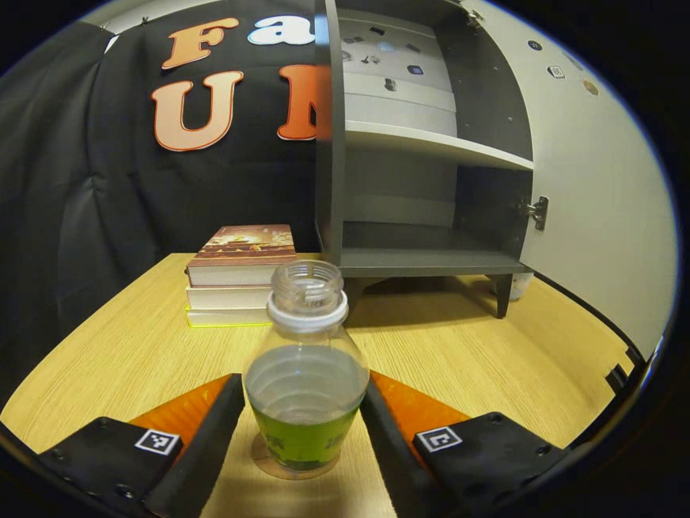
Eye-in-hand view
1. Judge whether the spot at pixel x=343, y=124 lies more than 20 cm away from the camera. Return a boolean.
True
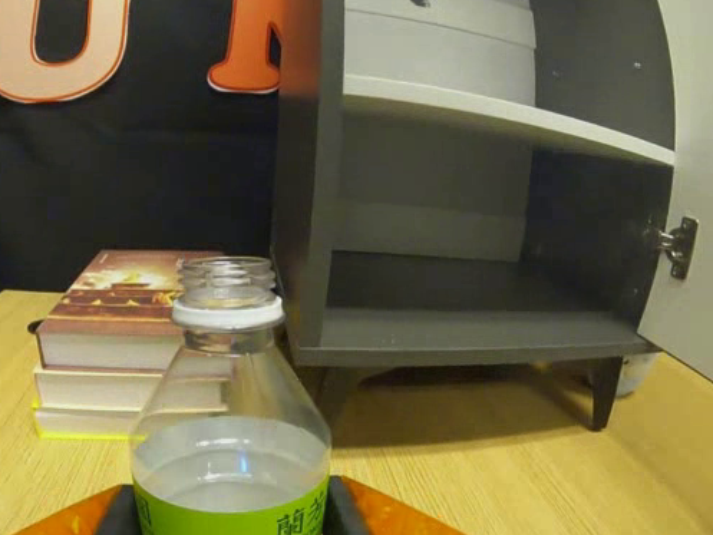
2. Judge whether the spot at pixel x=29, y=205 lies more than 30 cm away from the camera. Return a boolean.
True
